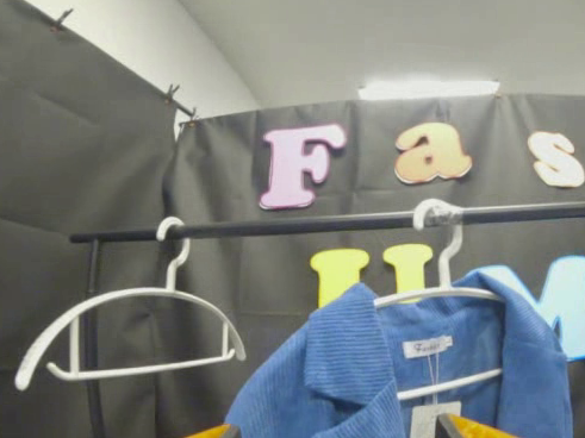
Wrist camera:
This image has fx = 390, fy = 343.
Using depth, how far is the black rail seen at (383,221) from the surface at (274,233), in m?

0.117 m.

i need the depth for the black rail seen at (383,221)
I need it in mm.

371 mm.

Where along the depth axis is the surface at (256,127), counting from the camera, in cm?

134.7 cm.

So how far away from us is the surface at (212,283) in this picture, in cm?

112.7 cm.

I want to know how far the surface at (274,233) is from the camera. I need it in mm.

409 mm.

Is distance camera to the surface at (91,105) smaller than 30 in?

No.

